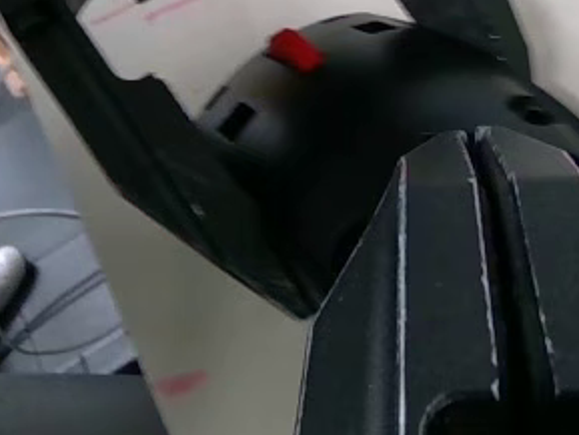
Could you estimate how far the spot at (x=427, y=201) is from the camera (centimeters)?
Roughly 7.2 cm.

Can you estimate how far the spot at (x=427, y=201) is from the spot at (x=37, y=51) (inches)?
Straight line: 3.8 in.

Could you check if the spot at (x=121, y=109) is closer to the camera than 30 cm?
Yes.

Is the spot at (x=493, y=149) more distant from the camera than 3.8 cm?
Yes.

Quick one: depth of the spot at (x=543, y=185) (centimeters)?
Roughly 7.1 cm from the viewpoint.

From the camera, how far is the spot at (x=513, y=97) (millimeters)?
Depth: 145 mm.

